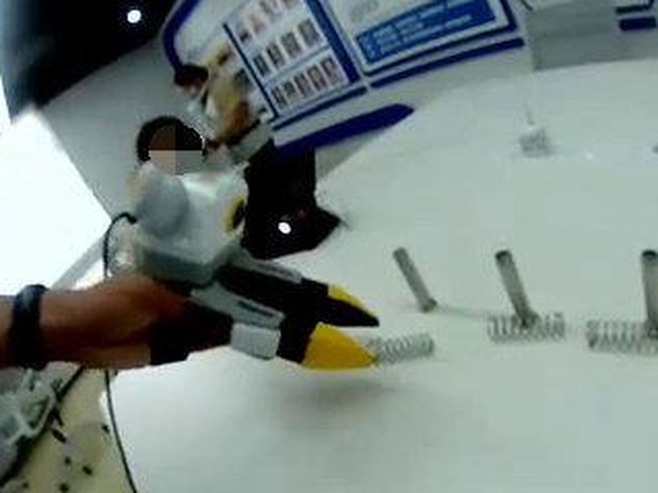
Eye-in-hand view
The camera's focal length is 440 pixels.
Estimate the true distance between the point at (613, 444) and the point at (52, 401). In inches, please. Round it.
108 inches
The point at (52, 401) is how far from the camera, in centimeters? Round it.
208 centimeters
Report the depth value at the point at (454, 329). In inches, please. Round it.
12 inches
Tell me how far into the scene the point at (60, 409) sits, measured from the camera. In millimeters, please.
3373 millimeters
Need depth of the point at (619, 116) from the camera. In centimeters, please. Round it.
51 centimeters
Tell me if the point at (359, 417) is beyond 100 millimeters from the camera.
Yes
